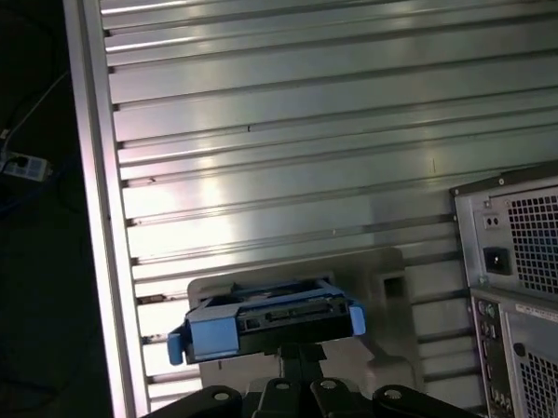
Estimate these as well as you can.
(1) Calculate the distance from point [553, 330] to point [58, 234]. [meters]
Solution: 1.300
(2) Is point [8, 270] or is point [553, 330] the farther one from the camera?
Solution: point [8, 270]
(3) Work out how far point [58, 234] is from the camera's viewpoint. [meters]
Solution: 1.184
